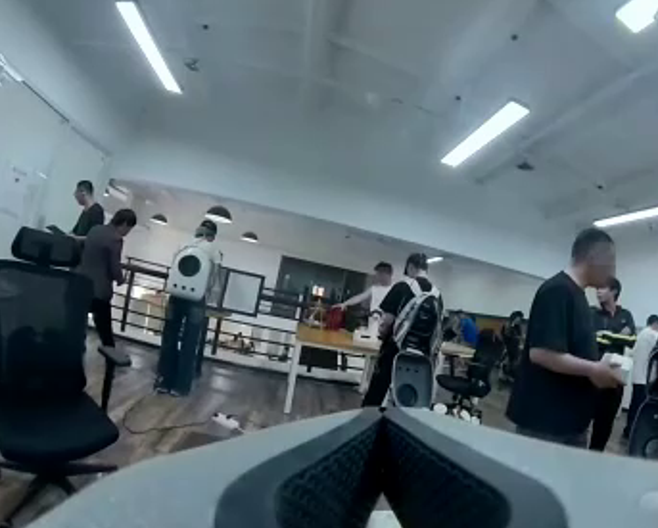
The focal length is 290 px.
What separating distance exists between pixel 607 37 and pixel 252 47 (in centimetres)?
355.5

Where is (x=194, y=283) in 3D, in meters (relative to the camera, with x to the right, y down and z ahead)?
(-1.148, 0.159, 2.444)

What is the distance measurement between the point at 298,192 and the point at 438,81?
223.9 centimetres

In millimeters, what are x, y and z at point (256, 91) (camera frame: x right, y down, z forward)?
(-1067, -2354, 3708)

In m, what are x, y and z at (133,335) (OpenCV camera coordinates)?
(-2.666, 0.927, 3.636)

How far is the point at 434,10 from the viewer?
6.407 feet

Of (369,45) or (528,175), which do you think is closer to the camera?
(369,45)

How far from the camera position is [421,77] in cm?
275.6

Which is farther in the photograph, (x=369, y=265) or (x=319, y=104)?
(x=369, y=265)

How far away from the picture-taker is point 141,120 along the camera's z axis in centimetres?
381.9

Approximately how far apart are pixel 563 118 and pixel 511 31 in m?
1.16

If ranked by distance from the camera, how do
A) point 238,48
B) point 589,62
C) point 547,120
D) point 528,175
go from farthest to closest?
point 528,175 → point 238,48 → point 547,120 → point 589,62

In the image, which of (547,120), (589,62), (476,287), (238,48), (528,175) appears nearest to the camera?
(589,62)

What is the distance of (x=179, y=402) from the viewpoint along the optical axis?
232.2cm

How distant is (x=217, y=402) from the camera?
2514 millimetres

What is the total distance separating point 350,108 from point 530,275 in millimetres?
3919

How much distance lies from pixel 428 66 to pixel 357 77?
2.818 ft

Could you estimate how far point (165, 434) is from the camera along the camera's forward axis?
5.816 ft

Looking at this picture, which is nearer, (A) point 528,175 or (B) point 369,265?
(A) point 528,175

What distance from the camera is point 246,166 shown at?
12.820 feet

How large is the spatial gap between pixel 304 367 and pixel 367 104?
3581 mm

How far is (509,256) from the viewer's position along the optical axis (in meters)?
4.11

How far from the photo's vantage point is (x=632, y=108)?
172.1 cm
